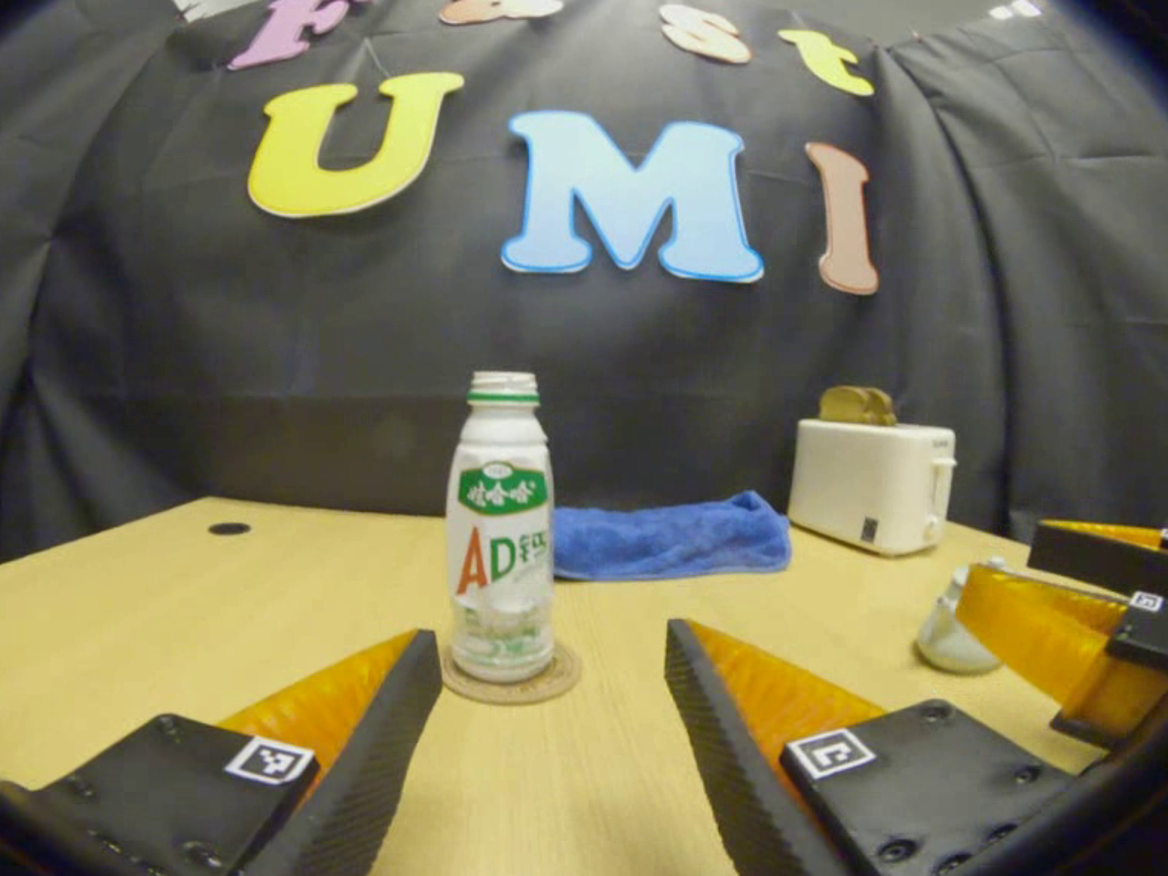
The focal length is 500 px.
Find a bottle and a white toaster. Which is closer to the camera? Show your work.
Bottle: pixel (496, 494), depth ≈ 24.8 cm
White toaster: pixel (876, 471), depth ≈ 46.8 cm
Comparison: 24.8 < 46.8
Answer: bottle
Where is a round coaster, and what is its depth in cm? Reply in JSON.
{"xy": [557, 678], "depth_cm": 26.5}
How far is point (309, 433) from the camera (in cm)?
66.9
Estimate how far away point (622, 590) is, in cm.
42.1
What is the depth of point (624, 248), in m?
0.667
